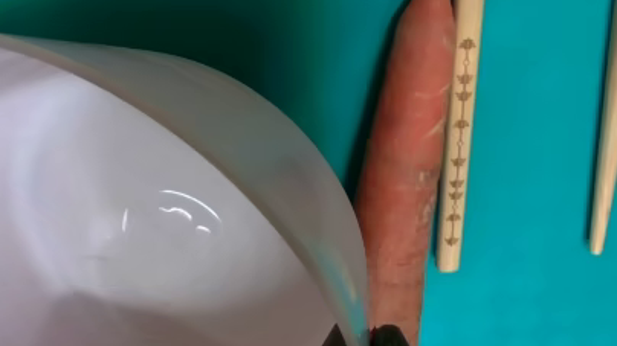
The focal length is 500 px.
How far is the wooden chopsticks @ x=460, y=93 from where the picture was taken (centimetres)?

12.7

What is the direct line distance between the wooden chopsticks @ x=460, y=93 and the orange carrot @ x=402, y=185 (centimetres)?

2.9

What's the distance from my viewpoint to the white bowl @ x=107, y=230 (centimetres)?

14.0

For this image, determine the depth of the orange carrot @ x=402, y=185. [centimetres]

12.4

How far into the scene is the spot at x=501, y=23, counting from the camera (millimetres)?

126

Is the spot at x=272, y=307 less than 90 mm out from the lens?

no

